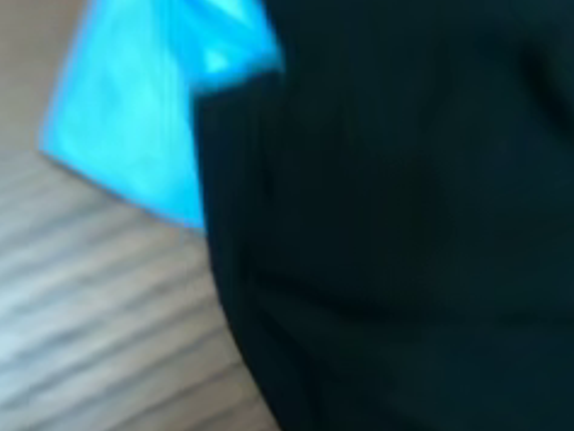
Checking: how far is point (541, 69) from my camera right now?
25.1 cm
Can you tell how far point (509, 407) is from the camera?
23.1 cm
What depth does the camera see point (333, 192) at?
23.2 cm
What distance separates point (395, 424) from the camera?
22.5 cm
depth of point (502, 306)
23.6 cm
